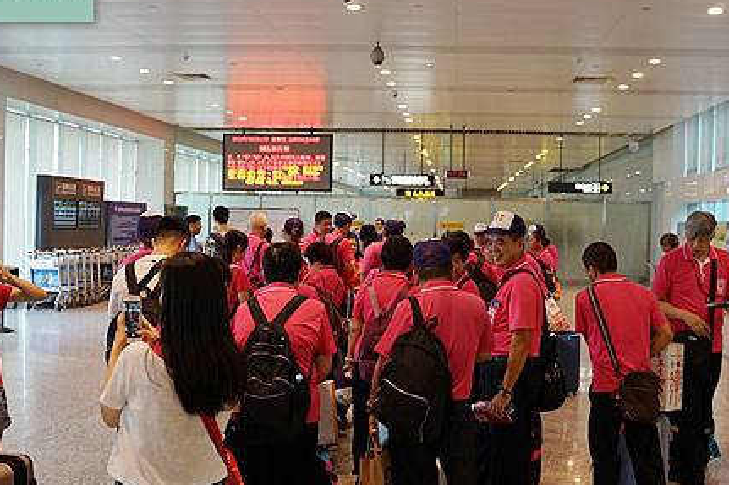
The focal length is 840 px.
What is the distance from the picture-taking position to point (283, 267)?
3.48 metres

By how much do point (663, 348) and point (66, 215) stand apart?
42.2 ft

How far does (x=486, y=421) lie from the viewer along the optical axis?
4059 mm

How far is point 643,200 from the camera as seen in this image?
20321 mm

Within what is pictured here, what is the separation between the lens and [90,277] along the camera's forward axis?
576 inches

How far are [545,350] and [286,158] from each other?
1175 cm

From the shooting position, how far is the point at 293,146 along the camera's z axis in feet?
50.7

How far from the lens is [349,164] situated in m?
27.4

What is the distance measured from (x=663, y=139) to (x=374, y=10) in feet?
38.9

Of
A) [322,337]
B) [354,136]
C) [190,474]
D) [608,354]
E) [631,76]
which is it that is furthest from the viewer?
[354,136]

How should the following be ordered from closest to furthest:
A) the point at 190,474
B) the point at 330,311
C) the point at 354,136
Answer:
1. the point at 190,474
2. the point at 330,311
3. the point at 354,136

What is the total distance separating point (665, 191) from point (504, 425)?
52.6ft

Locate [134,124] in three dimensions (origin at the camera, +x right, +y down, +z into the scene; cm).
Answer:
(-492, -254, 1815)

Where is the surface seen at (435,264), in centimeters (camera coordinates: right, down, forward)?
(30, 9, 354)

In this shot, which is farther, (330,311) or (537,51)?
(537,51)

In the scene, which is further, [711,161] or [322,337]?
[711,161]

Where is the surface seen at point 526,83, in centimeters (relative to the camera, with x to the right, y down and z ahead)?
(253, -248, 1294)

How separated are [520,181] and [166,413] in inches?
1161

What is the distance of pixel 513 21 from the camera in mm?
9145

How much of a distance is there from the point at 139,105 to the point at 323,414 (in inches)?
514

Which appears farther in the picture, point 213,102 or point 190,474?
point 213,102

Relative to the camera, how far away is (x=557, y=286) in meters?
7.79

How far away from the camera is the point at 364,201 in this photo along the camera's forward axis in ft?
66.2
